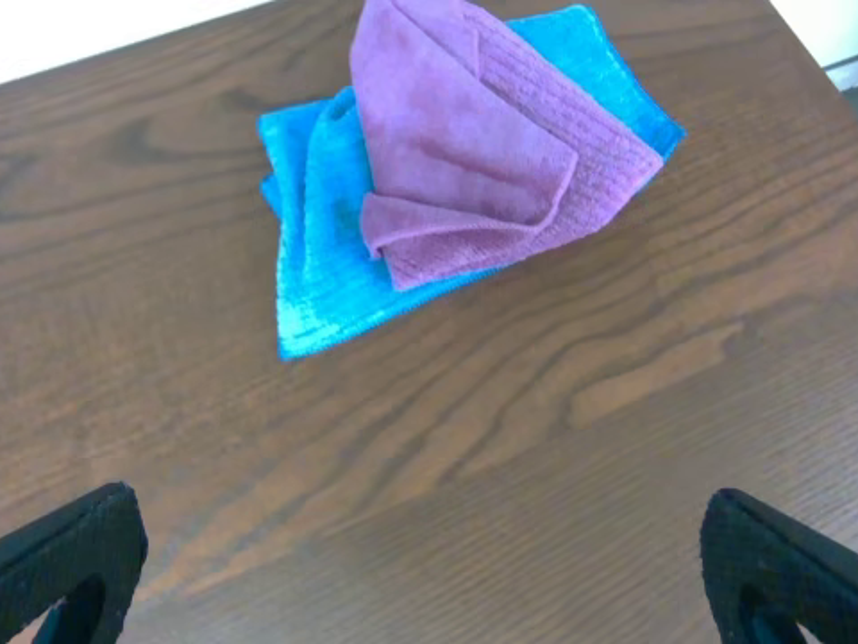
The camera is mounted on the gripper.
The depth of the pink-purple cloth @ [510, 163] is 31.9 centimeters.
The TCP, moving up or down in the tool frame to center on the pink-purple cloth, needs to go 1.7 centimeters up.
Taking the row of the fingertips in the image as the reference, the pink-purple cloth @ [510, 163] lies above it.
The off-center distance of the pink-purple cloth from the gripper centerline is 5.1 centimeters to the right.
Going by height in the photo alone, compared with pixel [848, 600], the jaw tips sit higher.
